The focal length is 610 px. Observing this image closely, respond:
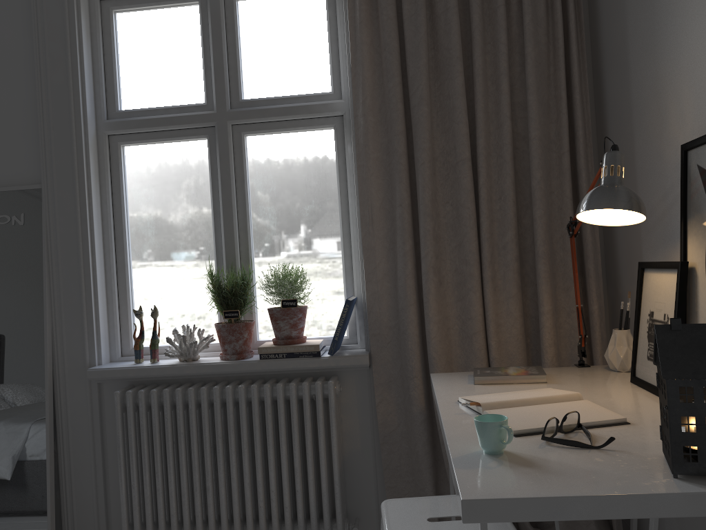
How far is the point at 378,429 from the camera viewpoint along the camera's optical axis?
2.26m

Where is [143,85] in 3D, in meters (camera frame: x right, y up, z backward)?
(-0.87, 0.73, -2.53)

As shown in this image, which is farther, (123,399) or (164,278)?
(164,278)

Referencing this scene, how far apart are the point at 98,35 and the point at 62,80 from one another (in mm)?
249

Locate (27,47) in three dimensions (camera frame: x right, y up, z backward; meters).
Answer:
(-1.30, 0.86, -2.45)

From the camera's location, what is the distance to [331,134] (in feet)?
8.09

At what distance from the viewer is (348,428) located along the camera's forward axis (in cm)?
234

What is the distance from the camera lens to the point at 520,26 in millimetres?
2219

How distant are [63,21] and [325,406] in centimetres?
182

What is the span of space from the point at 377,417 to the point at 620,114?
1.34 metres

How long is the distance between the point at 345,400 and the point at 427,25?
143 centimetres

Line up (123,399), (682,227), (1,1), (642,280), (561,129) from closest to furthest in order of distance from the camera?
1. (682,227)
2. (642,280)
3. (561,129)
4. (123,399)
5. (1,1)

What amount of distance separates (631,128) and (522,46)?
53cm

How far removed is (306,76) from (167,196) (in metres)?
0.75

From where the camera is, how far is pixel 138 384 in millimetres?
2407

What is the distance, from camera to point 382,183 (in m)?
2.24

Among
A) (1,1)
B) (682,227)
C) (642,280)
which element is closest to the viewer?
(682,227)

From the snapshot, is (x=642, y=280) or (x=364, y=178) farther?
(x=364, y=178)

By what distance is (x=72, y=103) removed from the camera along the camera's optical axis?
2406 millimetres

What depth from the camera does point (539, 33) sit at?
2.17 metres

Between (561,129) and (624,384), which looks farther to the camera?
(561,129)

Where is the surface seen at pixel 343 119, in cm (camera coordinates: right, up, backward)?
(-4, 57, -244)

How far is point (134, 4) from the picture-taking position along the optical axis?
2.51m
